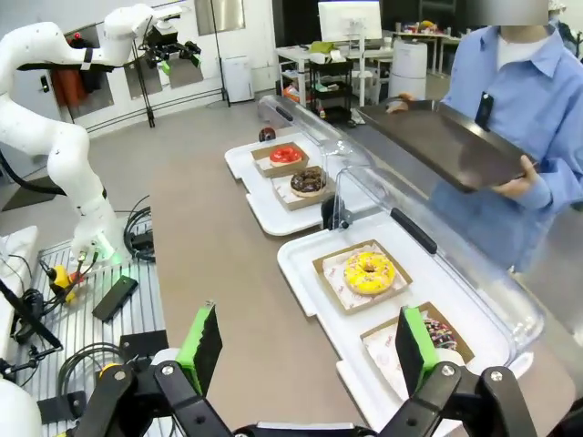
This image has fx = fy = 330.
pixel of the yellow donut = (x=369, y=271)
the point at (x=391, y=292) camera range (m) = 0.56
